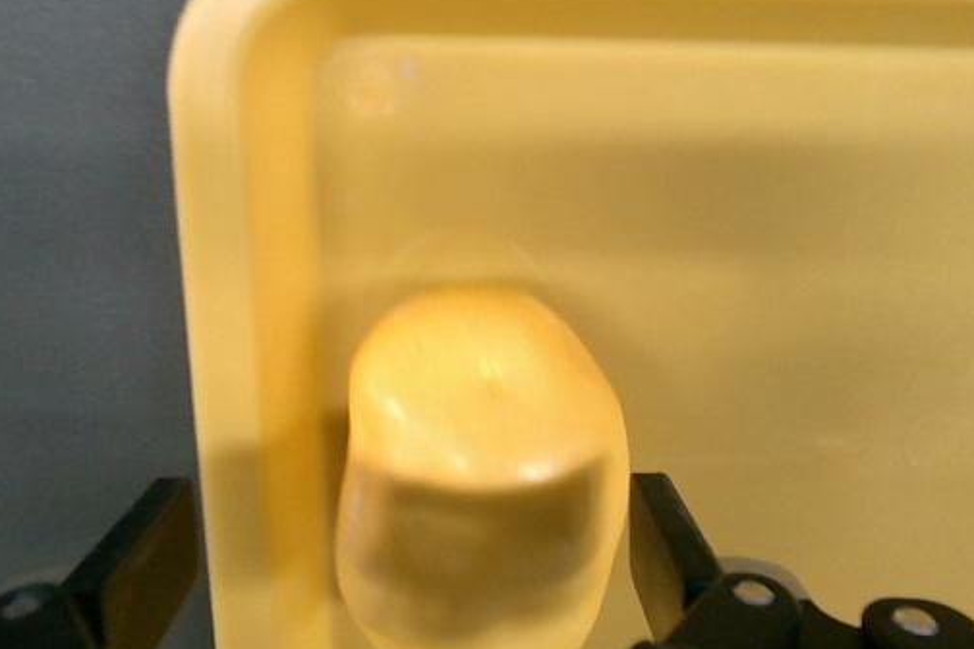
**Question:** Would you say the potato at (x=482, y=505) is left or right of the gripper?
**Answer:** right

